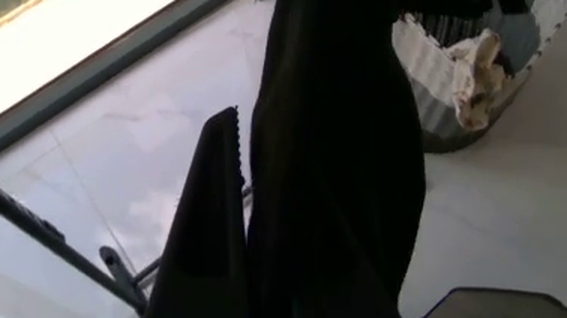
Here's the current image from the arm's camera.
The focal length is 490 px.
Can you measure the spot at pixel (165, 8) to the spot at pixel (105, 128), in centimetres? around 48.5 centimetres
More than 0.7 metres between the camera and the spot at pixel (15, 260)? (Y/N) Y
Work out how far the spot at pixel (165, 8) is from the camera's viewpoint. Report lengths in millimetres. around 1625 millimetres
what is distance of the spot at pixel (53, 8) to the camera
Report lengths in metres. around 1.366 metres
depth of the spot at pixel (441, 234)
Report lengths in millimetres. around 1271 millimetres
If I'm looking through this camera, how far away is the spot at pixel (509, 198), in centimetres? around 131.3 centimetres
